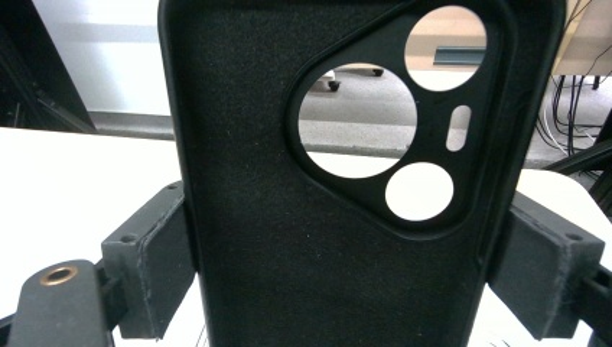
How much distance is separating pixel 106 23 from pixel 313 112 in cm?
97.7

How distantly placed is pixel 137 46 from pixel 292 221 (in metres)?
1.523

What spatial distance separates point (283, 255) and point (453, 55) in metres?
1.260

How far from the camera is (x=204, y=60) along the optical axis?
0.063 m

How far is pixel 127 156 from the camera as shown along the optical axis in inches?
13.32

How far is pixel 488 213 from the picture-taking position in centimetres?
7.3

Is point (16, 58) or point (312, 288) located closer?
point (312, 288)

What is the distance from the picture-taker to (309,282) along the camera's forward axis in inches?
3.19

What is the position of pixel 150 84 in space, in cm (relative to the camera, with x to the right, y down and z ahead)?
(-70.1, -40.3, 141.8)

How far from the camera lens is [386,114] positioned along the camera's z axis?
158.4cm

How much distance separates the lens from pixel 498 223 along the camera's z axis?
0.073 m

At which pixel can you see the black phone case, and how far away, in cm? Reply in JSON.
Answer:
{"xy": [303, 180], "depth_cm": 7.1}

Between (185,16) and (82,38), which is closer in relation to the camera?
(185,16)

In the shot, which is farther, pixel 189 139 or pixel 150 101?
pixel 150 101

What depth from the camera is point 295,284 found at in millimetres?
81

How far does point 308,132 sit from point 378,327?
4.681ft

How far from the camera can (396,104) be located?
1.657 m

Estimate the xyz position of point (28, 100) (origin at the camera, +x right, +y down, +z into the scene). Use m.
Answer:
(-1.042, -0.274, 1.172)
